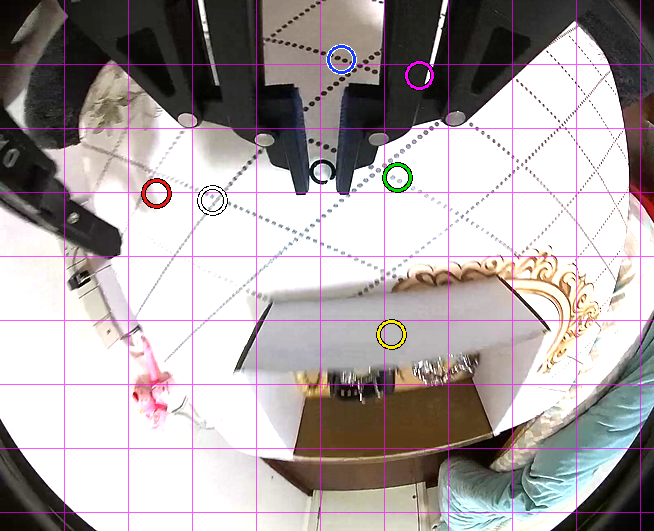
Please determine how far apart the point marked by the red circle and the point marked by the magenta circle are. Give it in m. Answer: 0.19
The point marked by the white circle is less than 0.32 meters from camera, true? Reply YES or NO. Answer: YES
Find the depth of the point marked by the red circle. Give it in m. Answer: 0.16
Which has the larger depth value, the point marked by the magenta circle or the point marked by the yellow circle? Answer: point marked by the yellow circle
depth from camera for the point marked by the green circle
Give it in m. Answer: 0.14
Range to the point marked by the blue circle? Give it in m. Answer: 0.12
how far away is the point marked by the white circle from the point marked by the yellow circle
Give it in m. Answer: 0.14
